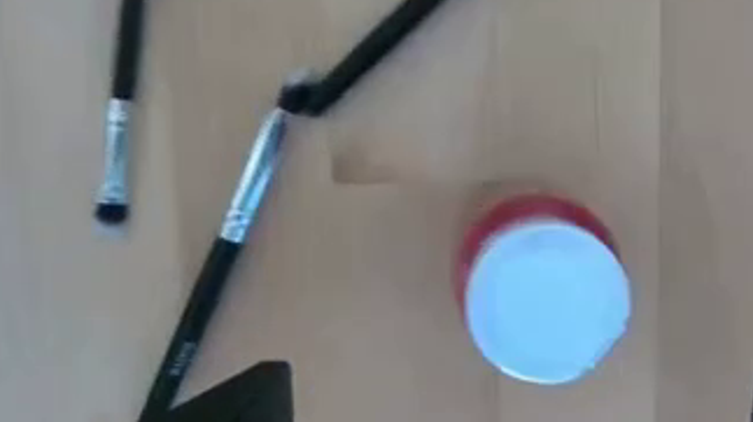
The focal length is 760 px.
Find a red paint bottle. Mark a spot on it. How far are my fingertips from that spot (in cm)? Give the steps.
Where the fingertips would meet: at (534, 397), depth ≈ 10.9 cm
Red paint bottle: at (539, 292), depth ≈ 12.4 cm
Ahead = object depth - fingertip depth = 12.4 - 10.9 = 1.5 cm
Right of the fingertips ≈ 0.2 cm
Down from the fingertips ≈ -1.5 cm
Straight-line distance = √(ahead² + right² + down²) = √(1.5² + 0.2² + (-1.5)²) = 2.1 cm
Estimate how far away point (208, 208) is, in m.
0.223
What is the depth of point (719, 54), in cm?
21.2
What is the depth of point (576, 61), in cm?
21.4
